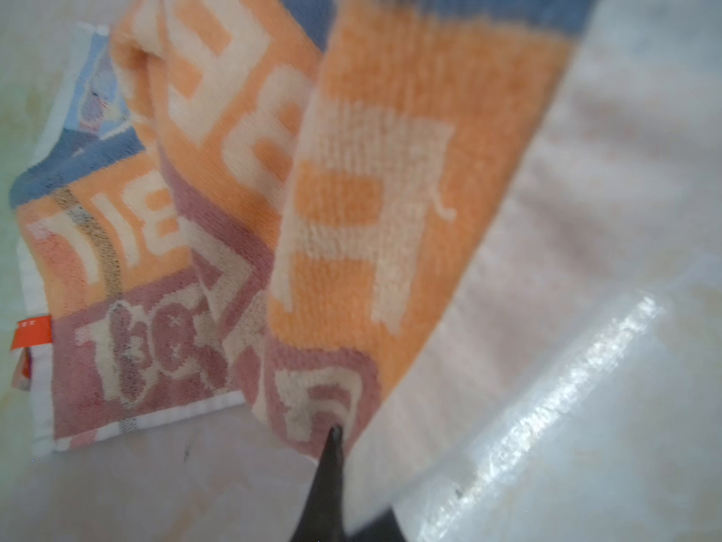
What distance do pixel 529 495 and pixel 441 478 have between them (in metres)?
0.033

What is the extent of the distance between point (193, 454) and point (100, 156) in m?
0.150

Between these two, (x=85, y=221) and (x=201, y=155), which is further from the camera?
(x=85, y=221)

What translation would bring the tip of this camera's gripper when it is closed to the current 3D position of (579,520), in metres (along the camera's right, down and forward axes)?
(0.088, 0.038, 0.026)

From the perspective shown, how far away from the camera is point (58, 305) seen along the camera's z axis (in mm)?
170

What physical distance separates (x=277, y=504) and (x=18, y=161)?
0.255 m

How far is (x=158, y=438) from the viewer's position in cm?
15.2

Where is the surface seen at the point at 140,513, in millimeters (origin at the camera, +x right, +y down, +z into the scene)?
(-113, 115, 149)

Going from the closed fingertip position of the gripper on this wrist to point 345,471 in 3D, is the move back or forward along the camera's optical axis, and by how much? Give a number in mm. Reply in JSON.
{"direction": "back", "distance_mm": 20}

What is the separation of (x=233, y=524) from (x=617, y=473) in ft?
0.537

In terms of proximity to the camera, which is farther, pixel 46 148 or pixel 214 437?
pixel 46 148

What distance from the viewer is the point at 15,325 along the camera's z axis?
6.86 inches

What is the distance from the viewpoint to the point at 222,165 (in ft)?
0.337

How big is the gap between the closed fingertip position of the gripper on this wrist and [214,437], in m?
0.090

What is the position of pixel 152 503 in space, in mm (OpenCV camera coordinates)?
(-106, 110, 149)

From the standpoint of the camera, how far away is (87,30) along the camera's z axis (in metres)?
0.188

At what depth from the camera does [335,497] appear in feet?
0.217

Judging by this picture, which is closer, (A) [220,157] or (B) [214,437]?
(A) [220,157]

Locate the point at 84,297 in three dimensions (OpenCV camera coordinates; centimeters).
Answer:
(-16.0, 1.4, 16.7)

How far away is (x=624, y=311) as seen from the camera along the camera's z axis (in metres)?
0.125

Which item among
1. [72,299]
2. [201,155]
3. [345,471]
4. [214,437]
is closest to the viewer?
[345,471]

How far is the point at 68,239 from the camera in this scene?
16.2 cm

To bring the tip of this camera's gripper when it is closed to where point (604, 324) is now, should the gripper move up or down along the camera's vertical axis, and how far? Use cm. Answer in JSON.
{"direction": "up", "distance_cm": 3.1}

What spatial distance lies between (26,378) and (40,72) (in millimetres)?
186

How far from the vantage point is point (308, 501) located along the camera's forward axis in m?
0.066

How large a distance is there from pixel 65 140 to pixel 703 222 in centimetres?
32.8

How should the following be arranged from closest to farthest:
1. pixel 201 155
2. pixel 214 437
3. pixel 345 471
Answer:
pixel 345 471 < pixel 201 155 < pixel 214 437
